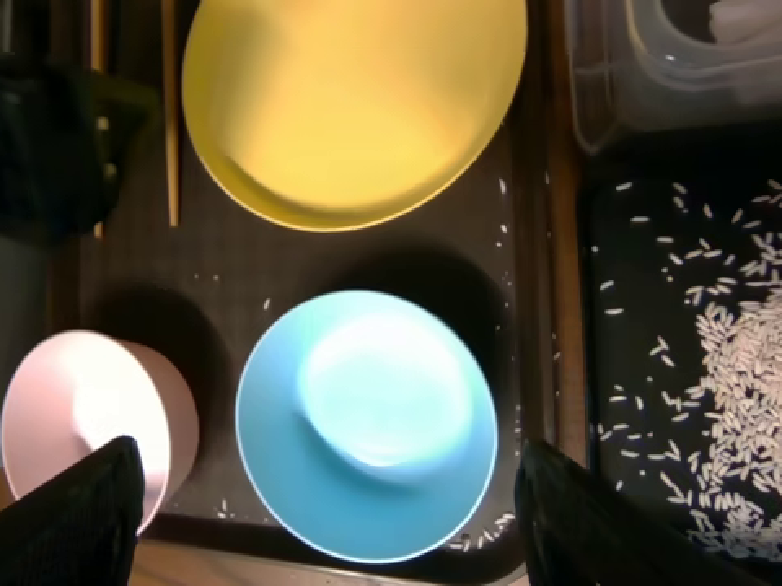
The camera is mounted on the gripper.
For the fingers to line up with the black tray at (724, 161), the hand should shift 175 millimetres to the right.
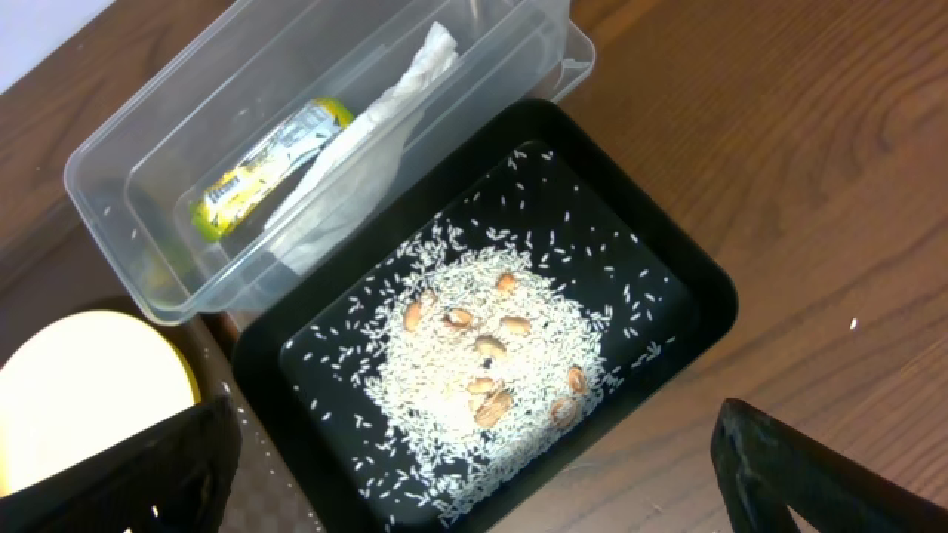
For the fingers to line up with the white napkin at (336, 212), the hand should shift 85 millimetres to the left.
